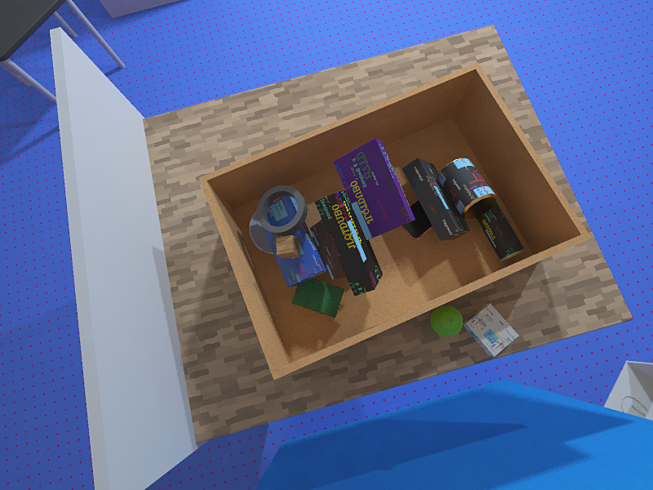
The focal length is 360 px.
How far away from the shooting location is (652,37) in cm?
191.2

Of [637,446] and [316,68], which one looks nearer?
[637,446]

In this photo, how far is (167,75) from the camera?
2010mm

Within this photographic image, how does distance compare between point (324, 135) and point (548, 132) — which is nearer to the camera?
point (324, 135)

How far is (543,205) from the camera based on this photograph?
0.703 metres

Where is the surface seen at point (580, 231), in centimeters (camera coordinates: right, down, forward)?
(44.7, -2.4, 64.0)

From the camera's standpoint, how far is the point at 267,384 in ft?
2.518

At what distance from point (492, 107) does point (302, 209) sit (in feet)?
1.413

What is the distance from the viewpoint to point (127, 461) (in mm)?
531

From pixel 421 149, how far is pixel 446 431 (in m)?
0.836

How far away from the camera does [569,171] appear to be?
69.31 inches

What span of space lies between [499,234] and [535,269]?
123 mm

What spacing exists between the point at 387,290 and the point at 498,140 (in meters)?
0.389

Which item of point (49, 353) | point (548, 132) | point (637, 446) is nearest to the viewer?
point (637, 446)

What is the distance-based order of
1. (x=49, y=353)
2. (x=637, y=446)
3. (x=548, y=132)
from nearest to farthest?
1. (x=637, y=446)
2. (x=49, y=353)
3. (x=548, y=132)

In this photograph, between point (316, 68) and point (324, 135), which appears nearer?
point (324, 135)

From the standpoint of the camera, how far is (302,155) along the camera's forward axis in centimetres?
76.3

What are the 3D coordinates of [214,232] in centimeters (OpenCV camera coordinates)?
(-26.3, -3.0, 85.4)

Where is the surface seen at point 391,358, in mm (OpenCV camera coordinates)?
(137, 240, 767)

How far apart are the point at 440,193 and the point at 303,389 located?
49.8cm

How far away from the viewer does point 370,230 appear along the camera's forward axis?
675 millimetres

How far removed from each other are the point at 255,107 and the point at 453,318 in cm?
69.1

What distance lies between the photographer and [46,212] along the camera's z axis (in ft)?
6.066
